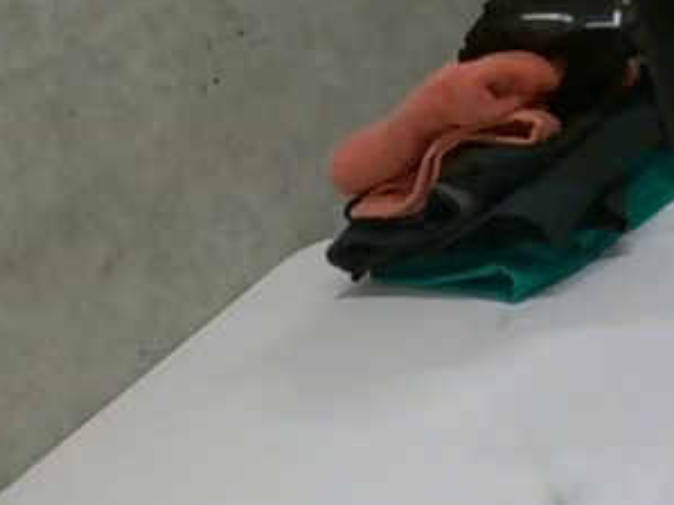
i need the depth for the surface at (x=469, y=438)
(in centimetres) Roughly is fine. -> Around 48 centimetres.
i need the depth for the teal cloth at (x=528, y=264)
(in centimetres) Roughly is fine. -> Around 60 centimetres.
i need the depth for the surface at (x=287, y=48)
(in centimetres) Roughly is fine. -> Around 105 centimetres.
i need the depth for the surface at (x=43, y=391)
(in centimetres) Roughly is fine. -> Around 76 centimetres.
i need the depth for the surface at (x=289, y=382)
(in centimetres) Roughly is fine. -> Around 65 centimetres.
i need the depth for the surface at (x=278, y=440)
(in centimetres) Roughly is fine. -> Around 57 centimetres.
